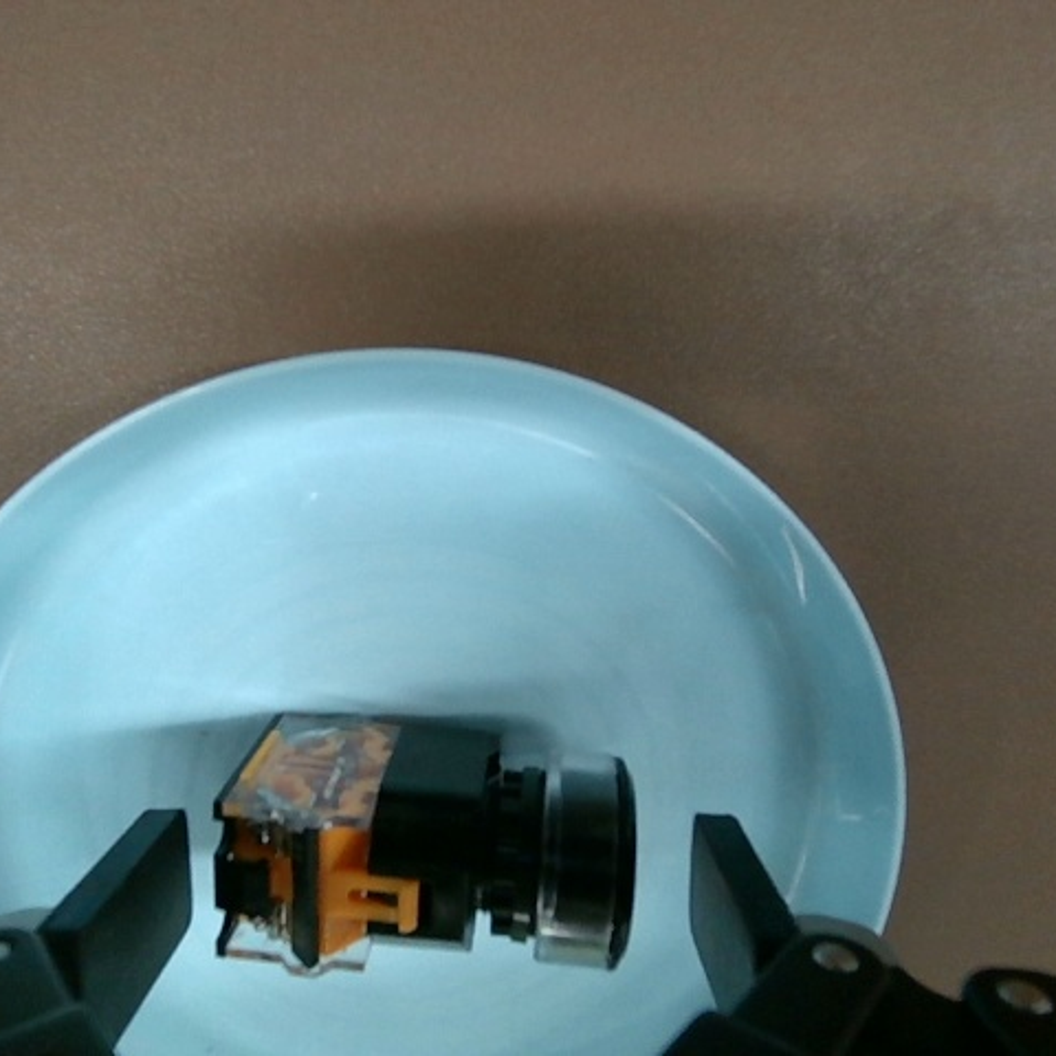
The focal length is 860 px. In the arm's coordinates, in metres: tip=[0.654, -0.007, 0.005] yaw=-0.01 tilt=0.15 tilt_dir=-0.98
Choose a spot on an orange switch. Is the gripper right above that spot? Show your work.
Orange switch: at (419, 848)
Going straight down, the gripper lands at: (439, 859)
Offset right in the picture ≈ -0.003 m
Offset up in the picture ≈ 0.019 m
Picture right, in the arm's axes = (cos(yaw), sin(yaw)) = (cos(-0.01), sin(-0.01)) = (1.000, -0.010)
Picture up, in the arm's axes = (-sin(yaw), cos(yaw)) = (0.010, 1.000)
Move = offset right · picture right + offset up · picture up = -0.003 · (1.000, -0.010) + 0.019 · (0.010, 1.000) = (-0.003, 0.019) m
Target = tip + move = (0.654, -0.007) + (-0.003, 0.019) = (0.651, 0.012) m
Length of the move = √((-0.003)² + 0.019²) = 0.019 m
Lined up (within 0.02 m)? 0.019 < 0.02, so yes
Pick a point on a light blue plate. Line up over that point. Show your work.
Light blue plate: at (401, 507)
Going straight down, the gripper lands at: (439, 859)
Offset right in the picture ≈ -0.005 m
Offset up in the picture ≈ 0.069 m
Picture right, in the arm's axes = (cos(yaw), sin(yaw)) = (cos(-0.01), sin(-0.01)) = (1.000, -0.010)
Picture up, in the arm's axes = (-sin(yaw), cos(yaw)) = (0.010, 1.000)
Move = offset right · picture right + offset up · picture up = -0.005 · (1.000, -0.010) + 0.069 · (0.010, 1.000) = (-0.004, 0.069) m
Target = tip + move = (0.654, -0.007) + (-0.004, 0.069) = (0.650, 0.062) m
Length of the move = √((-0.004)² + 0.069²) = 0.069 m
Lined up already (within 0.02 m)? 0.069 ≥ 0.02, so no
